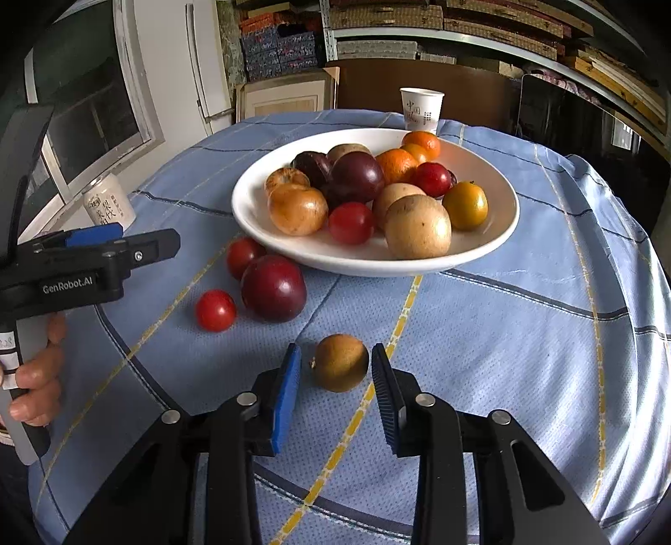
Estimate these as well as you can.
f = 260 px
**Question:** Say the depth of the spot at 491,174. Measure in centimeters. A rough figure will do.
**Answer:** about 21 cm

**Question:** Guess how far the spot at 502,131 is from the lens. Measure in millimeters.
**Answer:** about 835 mm

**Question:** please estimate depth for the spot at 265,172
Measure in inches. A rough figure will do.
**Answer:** about 10 in

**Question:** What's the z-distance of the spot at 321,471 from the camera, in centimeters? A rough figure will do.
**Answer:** about 10 cm

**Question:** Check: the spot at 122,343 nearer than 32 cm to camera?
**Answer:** yes

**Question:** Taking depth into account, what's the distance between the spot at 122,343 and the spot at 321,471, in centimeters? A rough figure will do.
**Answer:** about 18 cm

